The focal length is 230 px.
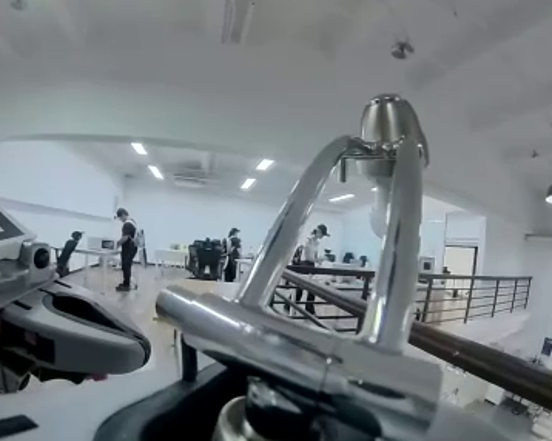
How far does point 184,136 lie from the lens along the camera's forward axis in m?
2.19

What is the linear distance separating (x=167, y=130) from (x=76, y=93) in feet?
3.84

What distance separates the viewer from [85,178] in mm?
4176

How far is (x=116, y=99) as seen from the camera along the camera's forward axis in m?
1.95

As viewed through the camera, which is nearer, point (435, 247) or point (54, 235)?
point (54, 235)

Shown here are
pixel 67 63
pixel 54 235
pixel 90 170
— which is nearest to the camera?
pixel 67 63

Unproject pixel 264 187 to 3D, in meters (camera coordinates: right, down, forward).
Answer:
(-0.278, -0.827, 5.757)

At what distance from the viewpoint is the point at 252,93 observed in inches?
94.33

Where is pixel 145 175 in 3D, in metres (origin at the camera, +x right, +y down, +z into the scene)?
(-3.103, -1.147, 5.022)

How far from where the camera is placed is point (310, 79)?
2584 millimetres

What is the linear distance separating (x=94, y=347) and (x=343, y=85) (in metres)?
3.30

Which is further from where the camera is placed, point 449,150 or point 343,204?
point 343,204

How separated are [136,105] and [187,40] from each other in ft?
3.12

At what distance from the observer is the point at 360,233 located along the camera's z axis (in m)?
5.23

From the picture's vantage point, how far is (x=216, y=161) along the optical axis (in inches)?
210.42

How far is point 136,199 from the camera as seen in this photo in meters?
4.96

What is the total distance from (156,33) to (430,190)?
414.6 centimetres

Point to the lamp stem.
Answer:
[242, 440]
